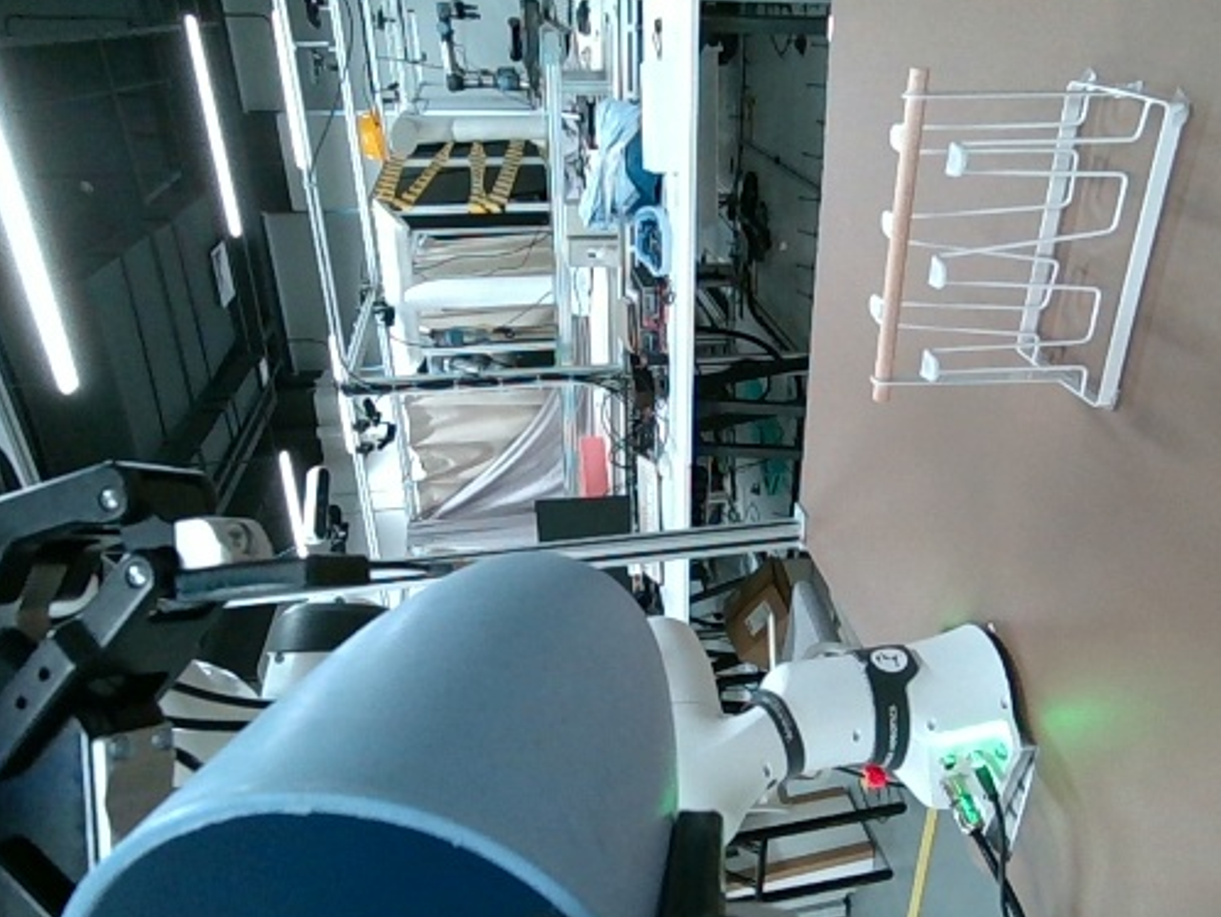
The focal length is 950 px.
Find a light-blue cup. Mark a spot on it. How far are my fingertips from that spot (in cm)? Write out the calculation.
Where the fingertips would meet: pixel (662, 861), depth ≈ 16.4 cm
Light-blue cup: pixel (459, 783), depth ≈ 11.4 cm
Forward = object depth − fingertip depth = 11.4 − 16.4 = -5.0 cm
Right of the fingertips ≈ -2.1 cm
Down from the fingertips ≈ -2.8 cm
Straight-line distance = √(forward² + right² + down²) = √((-5.0)² + (-2.1)² + (-2.8)²) = 6.1 cm
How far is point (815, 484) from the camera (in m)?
1.50
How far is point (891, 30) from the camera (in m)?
1.08
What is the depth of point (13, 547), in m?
0.26
